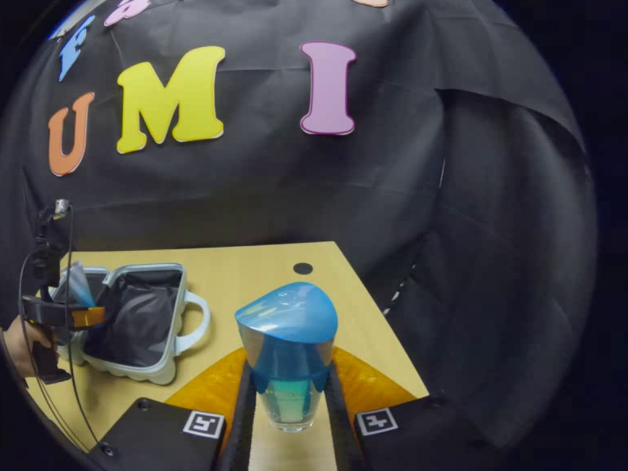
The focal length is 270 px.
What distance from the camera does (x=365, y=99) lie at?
564mm

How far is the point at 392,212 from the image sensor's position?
2.534 ft

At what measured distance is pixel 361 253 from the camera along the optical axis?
82.3 cm

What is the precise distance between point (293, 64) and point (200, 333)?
75.0 centimetres

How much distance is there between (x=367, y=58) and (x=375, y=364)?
88.3 centimetres

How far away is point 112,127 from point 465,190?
3.841 feet

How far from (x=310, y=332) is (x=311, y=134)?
59.9cm

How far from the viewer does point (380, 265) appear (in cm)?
87.5

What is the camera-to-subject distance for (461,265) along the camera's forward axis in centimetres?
69.3

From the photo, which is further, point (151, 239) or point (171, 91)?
point (151, 239)

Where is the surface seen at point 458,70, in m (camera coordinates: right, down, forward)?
(0.529, -0.610, 0.478)

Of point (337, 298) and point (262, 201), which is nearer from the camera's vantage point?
point (337, 298)

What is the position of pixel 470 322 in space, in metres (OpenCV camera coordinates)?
(0.549, 0.362, 0.630)

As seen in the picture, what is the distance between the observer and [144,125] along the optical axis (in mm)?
450

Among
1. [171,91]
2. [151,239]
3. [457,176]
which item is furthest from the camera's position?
[457,176]

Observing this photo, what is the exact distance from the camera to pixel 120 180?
505 mm

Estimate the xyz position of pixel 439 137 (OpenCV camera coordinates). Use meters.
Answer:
(0.462, -0.377, 0.680)

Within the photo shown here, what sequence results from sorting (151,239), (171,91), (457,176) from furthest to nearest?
(457,176) > (151,239) > (171,91)

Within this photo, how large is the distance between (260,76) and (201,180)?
14.54 inches

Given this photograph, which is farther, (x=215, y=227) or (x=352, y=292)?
(x=215, y=227)

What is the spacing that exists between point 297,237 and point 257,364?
2.096 feet

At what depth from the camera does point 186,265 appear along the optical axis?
23.23 inches

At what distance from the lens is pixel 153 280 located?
1.538 ft
